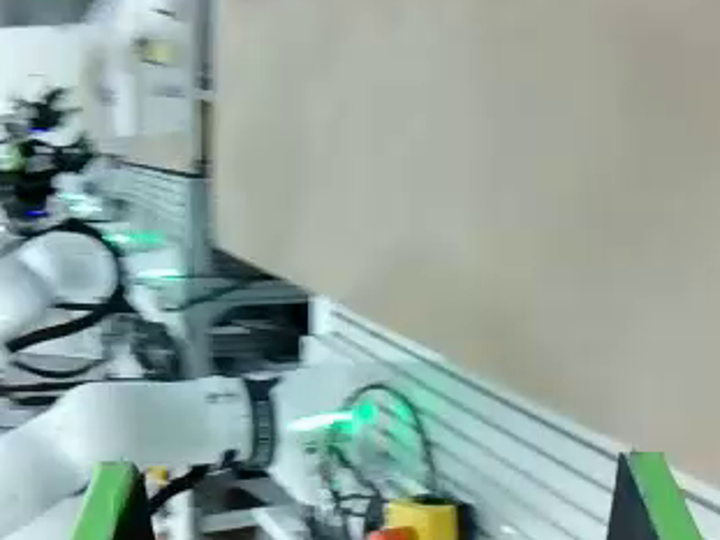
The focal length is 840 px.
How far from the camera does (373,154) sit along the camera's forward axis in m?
0.71

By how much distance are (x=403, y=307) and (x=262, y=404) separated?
440 millimetres

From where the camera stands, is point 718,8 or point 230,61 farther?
point 230,61

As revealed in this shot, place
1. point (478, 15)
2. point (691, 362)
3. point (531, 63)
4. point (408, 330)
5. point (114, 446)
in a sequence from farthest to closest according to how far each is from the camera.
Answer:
point (114, 446) > point (408, 330) > point (478, 15) > point (531, 63) > point (691, 362)

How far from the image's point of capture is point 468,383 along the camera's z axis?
2.782 ft

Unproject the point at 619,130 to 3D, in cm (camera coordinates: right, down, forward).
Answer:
(13.8, -7.4, 42.9)

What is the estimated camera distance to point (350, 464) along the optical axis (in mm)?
1056

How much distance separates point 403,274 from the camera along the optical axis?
26.15 inches

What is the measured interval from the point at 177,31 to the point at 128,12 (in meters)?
0.50

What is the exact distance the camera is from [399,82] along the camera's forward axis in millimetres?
661

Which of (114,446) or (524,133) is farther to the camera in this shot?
(114,446)

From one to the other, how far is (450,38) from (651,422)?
311mm

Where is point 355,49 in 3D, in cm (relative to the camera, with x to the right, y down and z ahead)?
(-0.4, -19.7, 73.3)

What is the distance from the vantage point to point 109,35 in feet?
8.91

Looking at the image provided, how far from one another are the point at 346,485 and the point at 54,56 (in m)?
4.35

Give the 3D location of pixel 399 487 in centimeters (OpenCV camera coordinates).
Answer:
(4.8, 26.3, 98.9)

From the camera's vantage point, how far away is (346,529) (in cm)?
107.9

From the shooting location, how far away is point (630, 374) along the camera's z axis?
0.43 m

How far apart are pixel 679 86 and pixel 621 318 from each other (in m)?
0.13

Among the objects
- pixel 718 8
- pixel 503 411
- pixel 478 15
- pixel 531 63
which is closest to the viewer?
pixel 718 8

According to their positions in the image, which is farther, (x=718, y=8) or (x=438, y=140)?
(x=438, y=140)

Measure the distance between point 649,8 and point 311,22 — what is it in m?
0.49

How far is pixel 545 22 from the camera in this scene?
1.581 feet
